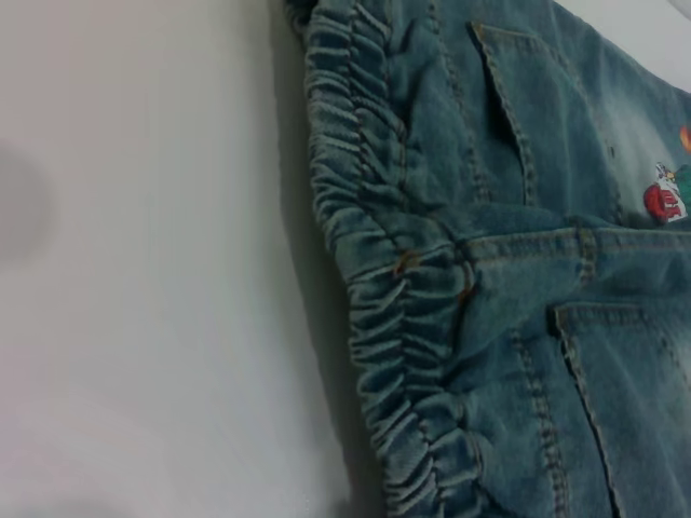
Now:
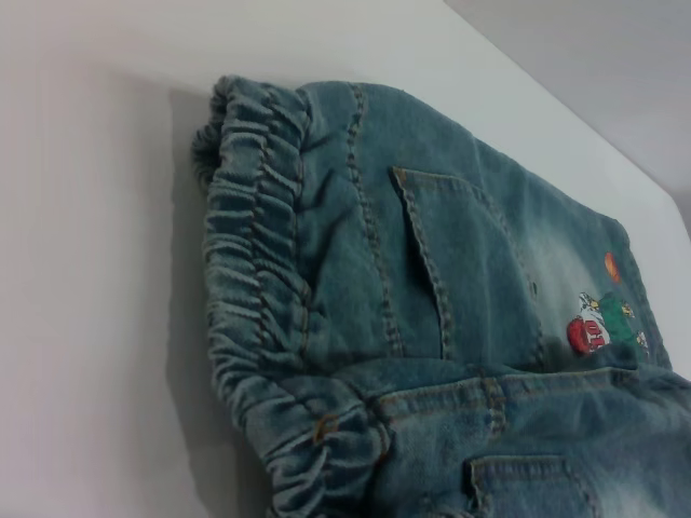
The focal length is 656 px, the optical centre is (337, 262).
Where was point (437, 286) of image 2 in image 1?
[520, 138]
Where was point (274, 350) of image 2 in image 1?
[374, 182]
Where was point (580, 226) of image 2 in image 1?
[655, 97]
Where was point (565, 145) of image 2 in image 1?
[638, 15]
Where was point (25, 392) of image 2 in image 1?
[169, 200]
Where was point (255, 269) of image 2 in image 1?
[353, 106]
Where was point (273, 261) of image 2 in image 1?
[370, 99]
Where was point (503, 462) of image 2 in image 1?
[584, 308]
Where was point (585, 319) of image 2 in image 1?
[662, 188]
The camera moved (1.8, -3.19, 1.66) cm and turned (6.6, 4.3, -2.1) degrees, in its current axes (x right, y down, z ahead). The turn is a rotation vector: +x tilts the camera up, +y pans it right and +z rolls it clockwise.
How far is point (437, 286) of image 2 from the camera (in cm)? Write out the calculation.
In image 1: (520, 138)
Lens distortion: small
Without the rotation = (520, 138) rotated by (-6.6, -4.3, 2.1) degrees = (469, 222)
Shift in y = 222 - 286 = -64 px
Pixels from centre = 222 - 262 = -40 px
Depth = (focal length * move down - pixels from centre * move ahead) / shift = (656 * (-3.19) - (-40) * 1.66) / (-64) = (-2092.64 - (-66.4)) / (-64) = -2026.24 / (-64) = 31.7 cm
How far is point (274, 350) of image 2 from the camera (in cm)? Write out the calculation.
In image 1: (374, 182)
Lens distortion: small
Without the rotation = (374, 182) rotated by (-6.6, -4.3, 2.1) degrees = (326, 259)
Shift in y = 259 - 350 = -91 px
Pixels from centre = 259 - 262 = -3 px
Depth = (focal length * move down - pixels from centre * move ahead) / shift = (656 * (-3.19) - (-3) * 1.66) / (-91) = (-2092.64 - (-4.98)) / (-91) = -2087.66 / (-91) = 22.9 cm
